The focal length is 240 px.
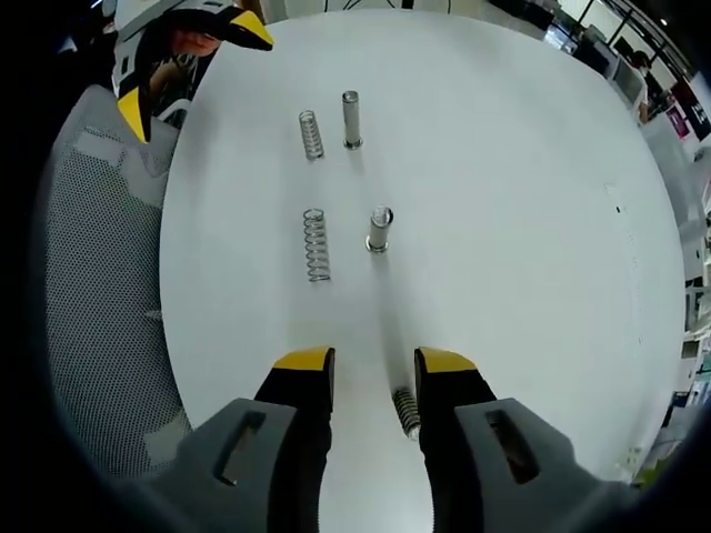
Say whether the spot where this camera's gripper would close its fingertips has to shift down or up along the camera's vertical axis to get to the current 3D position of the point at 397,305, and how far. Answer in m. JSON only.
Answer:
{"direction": "up", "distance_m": 0.026}

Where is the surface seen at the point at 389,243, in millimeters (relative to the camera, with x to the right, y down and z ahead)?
(18, -9, 176)

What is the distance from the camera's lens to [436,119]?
0.694ft

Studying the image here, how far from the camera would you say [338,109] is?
0.21m

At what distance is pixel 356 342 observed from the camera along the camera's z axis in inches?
6.18

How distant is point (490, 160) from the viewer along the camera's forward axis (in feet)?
0.66

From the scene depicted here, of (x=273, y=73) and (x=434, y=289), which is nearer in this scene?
(x=434, y=289)

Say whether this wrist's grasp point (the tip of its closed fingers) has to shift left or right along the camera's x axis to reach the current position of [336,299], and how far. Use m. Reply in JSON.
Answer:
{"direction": "left", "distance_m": 0.025}

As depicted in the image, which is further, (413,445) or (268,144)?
(268,144)

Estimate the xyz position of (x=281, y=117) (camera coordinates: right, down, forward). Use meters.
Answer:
(-0.089, -0.147, 0.209)

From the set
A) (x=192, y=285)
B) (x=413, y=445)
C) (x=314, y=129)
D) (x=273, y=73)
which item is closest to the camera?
(x=413, y=445)

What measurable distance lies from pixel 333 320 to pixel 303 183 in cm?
11.3

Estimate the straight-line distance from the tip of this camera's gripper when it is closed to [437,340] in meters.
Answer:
0.06

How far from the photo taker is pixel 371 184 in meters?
0.19

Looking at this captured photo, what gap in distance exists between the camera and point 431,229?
17.9 centimetres

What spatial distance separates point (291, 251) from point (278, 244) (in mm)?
13

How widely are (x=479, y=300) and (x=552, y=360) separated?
10.8 cm

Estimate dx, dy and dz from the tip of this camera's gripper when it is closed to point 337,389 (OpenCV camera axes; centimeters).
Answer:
(-2.4, 3.3, 2.2)

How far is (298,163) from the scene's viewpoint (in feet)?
0.63

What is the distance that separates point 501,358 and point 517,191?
15.6 cm

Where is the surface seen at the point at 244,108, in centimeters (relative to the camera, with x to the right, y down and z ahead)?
(-14.3, -17.5, 21.5)

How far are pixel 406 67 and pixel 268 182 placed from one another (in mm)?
237

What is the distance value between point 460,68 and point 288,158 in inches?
11.21

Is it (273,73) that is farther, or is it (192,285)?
(273,73)

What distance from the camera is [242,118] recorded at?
0.21 metres

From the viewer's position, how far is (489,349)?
0.16 m

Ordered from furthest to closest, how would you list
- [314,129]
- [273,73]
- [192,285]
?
[273,73] → [314,129] → [192,285]
